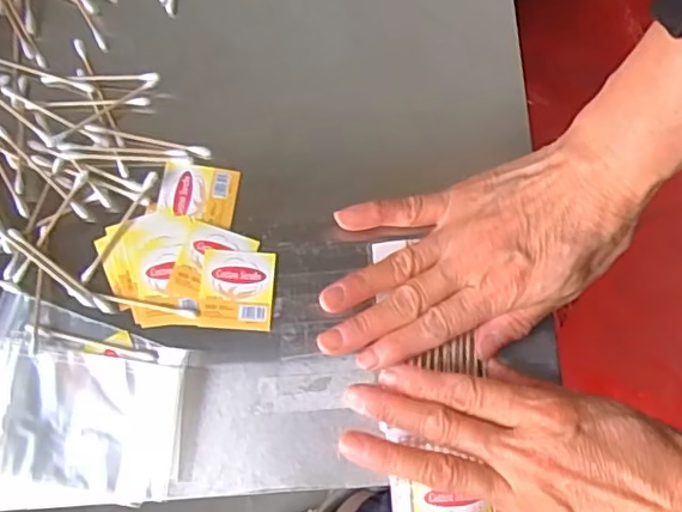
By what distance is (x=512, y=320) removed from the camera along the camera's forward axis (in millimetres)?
340

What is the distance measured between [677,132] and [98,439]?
32.1 centimetres

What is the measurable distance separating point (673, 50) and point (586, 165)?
0.062 meters

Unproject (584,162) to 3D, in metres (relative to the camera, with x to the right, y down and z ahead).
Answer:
(0.117, -0.045, 0.321)

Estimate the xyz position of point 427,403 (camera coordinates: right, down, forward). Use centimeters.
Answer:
(4.2, 7.2, 32.3)

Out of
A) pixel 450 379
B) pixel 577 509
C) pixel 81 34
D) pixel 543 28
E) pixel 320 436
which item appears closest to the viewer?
pixel 577 509

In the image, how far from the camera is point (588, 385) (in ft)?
1.743

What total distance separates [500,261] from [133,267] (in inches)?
7.77

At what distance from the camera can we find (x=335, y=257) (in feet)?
1.224

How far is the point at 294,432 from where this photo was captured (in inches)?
13.95

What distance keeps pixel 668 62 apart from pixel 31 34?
1.128 feet

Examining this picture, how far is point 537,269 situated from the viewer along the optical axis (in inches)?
12.85

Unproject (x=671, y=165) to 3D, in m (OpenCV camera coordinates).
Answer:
(0.150, -0.041, 0.302)

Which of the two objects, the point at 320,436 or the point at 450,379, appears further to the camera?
the point at 320,436

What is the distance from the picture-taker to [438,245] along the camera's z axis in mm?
349

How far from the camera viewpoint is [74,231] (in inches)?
14.87

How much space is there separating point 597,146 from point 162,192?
232 millimetres

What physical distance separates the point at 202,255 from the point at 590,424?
0.213 metres

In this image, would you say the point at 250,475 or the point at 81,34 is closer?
the point at 250,475

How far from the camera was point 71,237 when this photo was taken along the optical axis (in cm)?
37.7

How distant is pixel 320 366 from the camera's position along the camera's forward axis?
36.2 centimetres

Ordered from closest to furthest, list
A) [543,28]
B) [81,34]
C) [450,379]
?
[450,379], [81,34], [543,28]
